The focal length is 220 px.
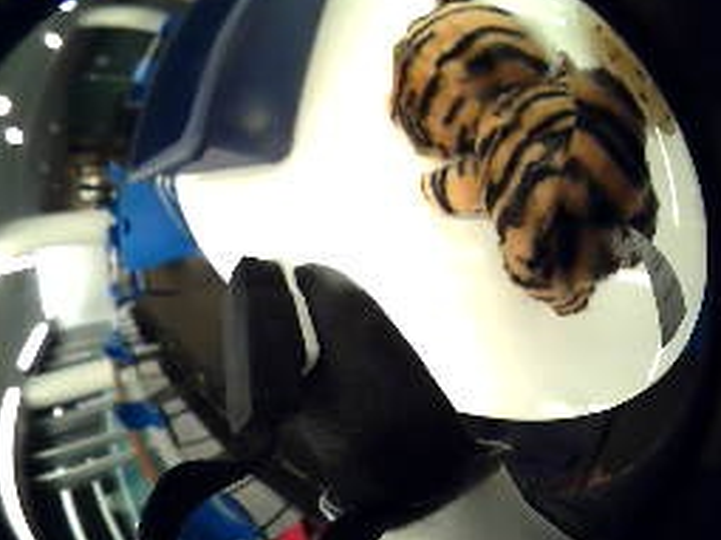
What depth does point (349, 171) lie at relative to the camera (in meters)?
0.159

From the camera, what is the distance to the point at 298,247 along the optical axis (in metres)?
0.186

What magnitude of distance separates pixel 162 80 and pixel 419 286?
0.408m

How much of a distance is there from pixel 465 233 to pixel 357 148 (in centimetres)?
9.6

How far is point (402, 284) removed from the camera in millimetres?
155

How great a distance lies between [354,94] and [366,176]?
71mm

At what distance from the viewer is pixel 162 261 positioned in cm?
49.9

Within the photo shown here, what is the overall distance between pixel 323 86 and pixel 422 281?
17.9 centimetres

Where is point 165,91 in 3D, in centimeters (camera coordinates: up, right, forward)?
(25.8, -24.8, 16.2)

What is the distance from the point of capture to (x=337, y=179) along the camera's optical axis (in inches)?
6.44

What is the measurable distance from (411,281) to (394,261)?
18mm

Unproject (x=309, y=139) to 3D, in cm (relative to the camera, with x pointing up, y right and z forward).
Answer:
(11.2, -3.8, 16.7)

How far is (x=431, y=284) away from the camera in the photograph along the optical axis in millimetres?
148

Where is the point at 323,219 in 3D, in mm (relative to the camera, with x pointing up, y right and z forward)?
(41, -28, 173)

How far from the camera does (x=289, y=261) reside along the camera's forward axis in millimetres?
193

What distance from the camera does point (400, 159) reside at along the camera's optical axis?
143 millimetres

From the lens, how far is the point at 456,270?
141mm

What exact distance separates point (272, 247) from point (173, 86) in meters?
0.295
